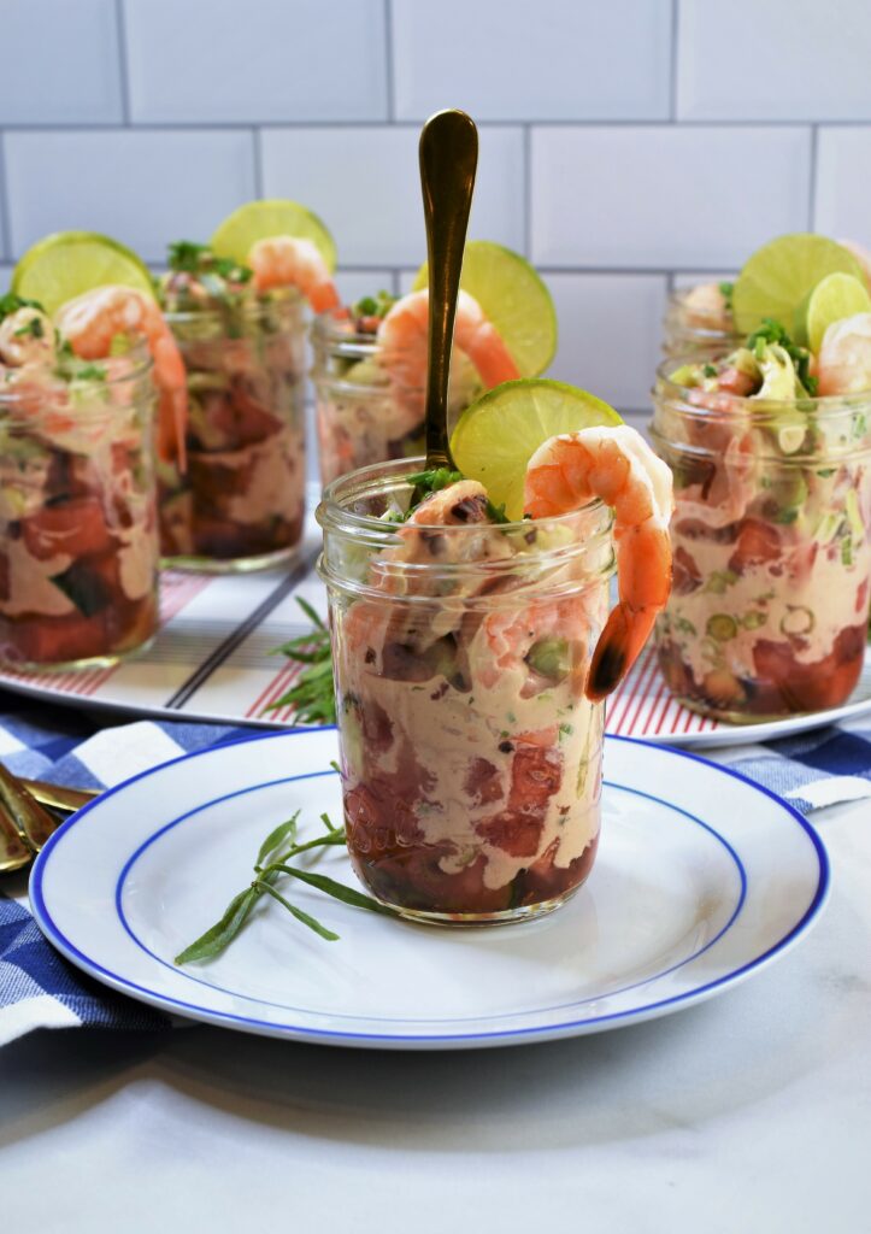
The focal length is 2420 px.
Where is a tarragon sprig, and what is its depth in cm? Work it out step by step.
Pixel: (266, 886)
Edge pixels: (175, 958), (343, 844)
Size in pixels = √((343 − 175)² + (958 − 844)²) = 203 px
Physical size ≈ 5.3 cm
Depth = focal length × physical size ÷ size in pixels = 2420 × 5.3 ÷ 203 = 63.2 cm
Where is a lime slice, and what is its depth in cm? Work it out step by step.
Pixel: (519, 432)
Edge pixels: (460, 470), (584, 391)
Size in pixels = √((584 − 460)² + (470 − 391)²) = 147 px
Physical size ≈ 3.9 cm
Depth = focal length × physical size ÷ size in pixels = 2420 × 3.9 ÷ 147 = 64.2 cm
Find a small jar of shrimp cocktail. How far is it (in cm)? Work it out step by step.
Pixel: (488, 656)
Edge pixels: (440, 922), (540, 381)
Size in pixels = √((540 − 440)² + (922 − 381)²) = 550 px
Physical size ≈ 13.7 cm
Depth = focal length × physical size ÷ size in pixels = 2420 × 13.7 ÷ 550 = 60.3 cm
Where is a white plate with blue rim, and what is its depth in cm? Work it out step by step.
Pixel: (401, 976)
Edge pixels: (31, 903), (821, 903)
Size in pixels = 821 − 31 = 790 px
Physical size ≈ 20.0 cm
Depth = focal length × physical size ÷ size in pixels = 2420 × 20.0 ÷ 790 = 61.3 cm
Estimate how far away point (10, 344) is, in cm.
82.2
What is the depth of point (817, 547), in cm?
75.7
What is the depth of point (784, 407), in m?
0.742
